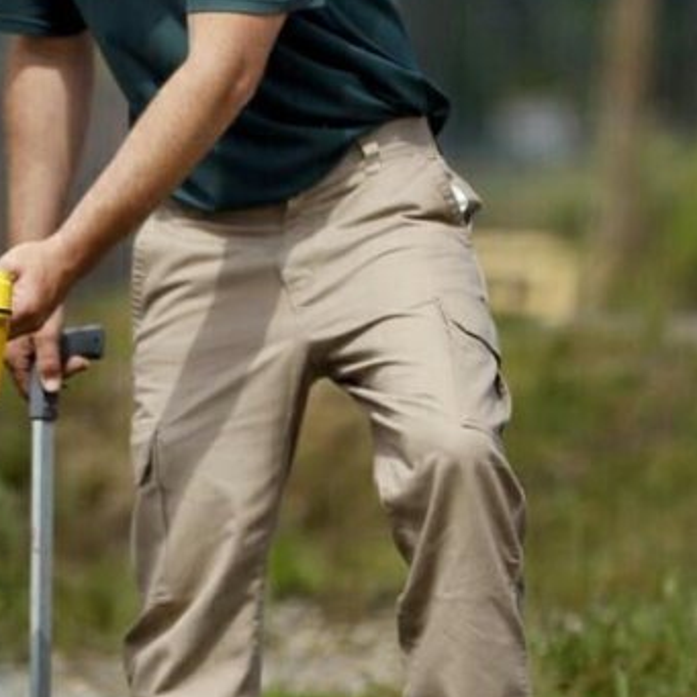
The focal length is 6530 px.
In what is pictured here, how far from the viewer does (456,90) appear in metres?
67.4

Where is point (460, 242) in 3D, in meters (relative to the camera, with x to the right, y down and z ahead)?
(0.19, -0.18, 11.21)

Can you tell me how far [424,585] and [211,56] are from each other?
94 centimetres

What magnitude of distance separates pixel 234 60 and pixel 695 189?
53960mm

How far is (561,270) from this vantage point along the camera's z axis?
46356mm

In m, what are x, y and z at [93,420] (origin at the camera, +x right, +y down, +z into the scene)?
(-0.96, 0.27, 24.62)

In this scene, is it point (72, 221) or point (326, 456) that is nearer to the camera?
point (72, 221)

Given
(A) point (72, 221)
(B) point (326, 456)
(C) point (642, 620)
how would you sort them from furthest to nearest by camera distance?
(B) point (326, 456), (C) point (642, 620), (A) point (72, 221)

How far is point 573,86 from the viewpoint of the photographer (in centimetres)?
7567

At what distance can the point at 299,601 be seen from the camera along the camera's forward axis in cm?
2044

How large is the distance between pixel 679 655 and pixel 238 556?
296cm

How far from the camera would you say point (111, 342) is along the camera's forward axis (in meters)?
26.0

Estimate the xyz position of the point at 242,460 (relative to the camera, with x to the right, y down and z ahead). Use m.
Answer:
(-0.18, 0.19, 11.03)

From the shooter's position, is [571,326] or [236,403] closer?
[236,403]

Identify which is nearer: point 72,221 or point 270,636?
point 72,221

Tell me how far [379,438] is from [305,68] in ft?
2.25

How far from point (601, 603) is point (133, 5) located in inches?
226

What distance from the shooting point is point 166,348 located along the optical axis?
37.2 ft

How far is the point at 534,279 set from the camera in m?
42.3

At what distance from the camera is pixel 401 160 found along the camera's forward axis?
11.2m

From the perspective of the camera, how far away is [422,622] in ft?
34.9

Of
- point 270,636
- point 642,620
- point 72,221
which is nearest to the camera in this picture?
point 72,221

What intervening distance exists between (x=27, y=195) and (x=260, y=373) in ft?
2.52
